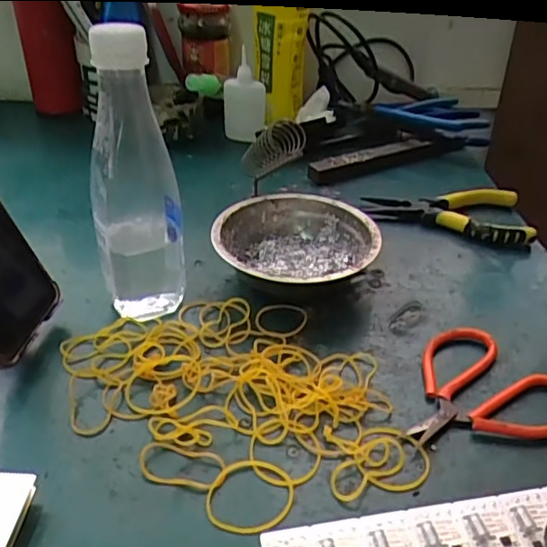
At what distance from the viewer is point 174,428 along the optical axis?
33.1 cm

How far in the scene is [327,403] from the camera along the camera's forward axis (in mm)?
345

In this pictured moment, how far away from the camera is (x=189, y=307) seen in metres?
0.422

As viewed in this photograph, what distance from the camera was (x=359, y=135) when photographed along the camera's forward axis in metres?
0.573

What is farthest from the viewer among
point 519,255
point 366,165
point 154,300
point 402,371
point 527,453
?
point 366,165

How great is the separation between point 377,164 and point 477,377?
256 millimetres

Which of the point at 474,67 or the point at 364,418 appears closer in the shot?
the point at 364,418

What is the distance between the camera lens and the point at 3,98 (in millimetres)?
722

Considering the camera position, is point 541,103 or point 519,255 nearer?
point 519,255

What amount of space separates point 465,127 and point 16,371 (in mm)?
448

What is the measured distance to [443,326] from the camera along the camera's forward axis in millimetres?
408

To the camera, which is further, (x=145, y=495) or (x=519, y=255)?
(x=519, y=255)

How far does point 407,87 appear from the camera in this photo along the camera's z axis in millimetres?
557

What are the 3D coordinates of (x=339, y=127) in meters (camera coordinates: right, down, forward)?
(0.066, -0.145, 0.570)

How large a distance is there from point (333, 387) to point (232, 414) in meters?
0.064

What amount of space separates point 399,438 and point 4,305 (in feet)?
0.935

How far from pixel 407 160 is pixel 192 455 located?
37.4 centimetres

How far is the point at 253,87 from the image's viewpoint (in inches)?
22.47

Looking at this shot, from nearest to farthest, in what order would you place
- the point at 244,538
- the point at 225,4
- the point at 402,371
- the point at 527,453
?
the point at 244,538 → the point at 527,453 → the point at 402,371 → the point at 225,4

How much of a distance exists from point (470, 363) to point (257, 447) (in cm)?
16.1

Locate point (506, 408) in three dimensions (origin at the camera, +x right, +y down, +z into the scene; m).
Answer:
(0.141, 0.082, 0.349)

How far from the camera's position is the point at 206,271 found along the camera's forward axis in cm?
45.6

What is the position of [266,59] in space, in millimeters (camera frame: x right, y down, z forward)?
(-7, -222, 597)
